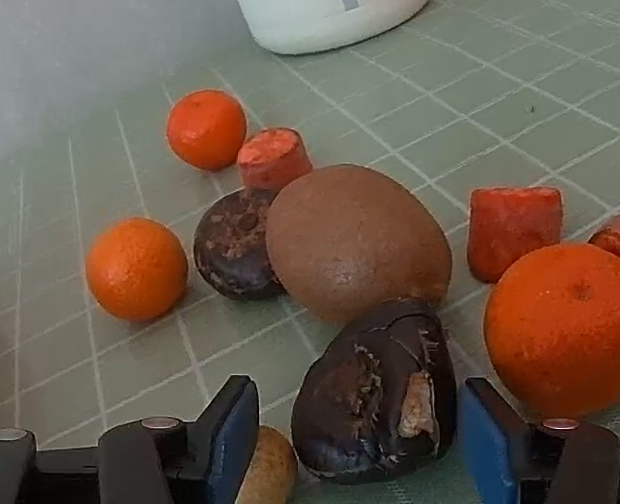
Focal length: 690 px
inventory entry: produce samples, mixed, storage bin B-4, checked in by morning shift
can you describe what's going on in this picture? a bunch of food-like items is spread out on a pale green surface with a grid of light lines. there are round orange fruits, reddish cut chunks, dark brown lumpy pieces and a smooth brown rounded one in the middle. two gripper fingers with blue pads poke in from the bottom, and the base of a white container shows at the top.
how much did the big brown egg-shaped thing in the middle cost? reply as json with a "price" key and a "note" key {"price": null, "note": "can't tell the price from a photo"}
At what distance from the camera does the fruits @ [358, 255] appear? approx. 190 millimeters
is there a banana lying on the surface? no, no banana in view
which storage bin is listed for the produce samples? bin B-4
